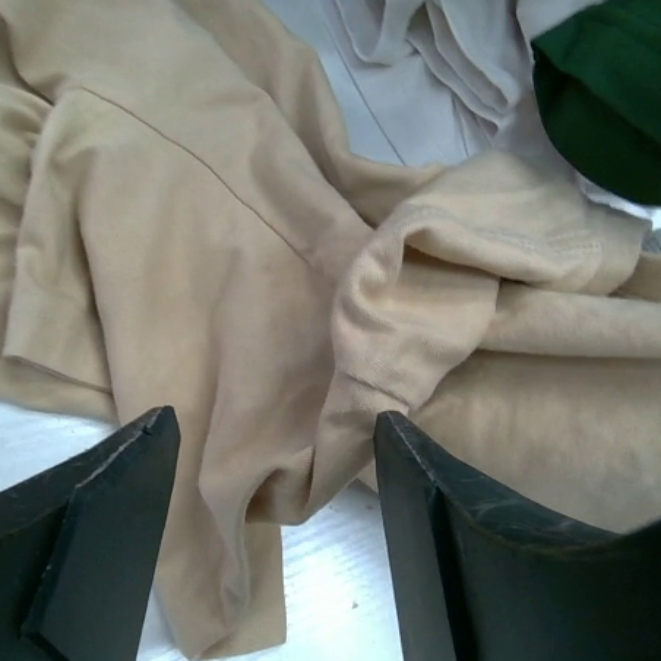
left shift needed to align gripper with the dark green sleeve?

Nope

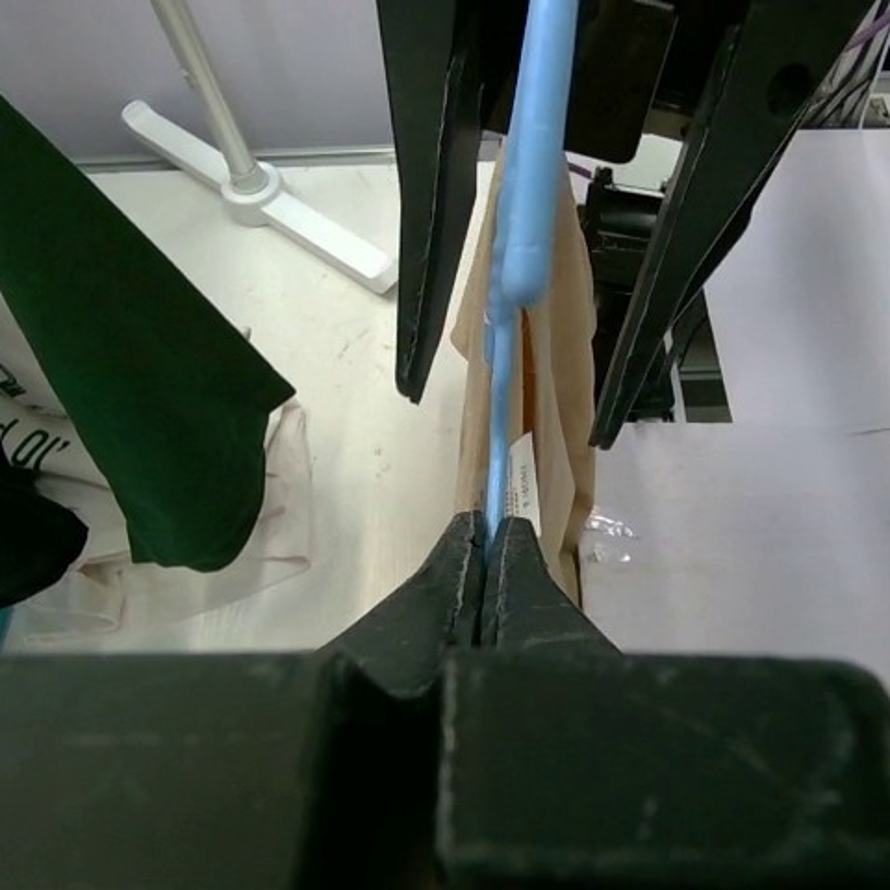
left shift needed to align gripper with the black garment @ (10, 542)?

Yep

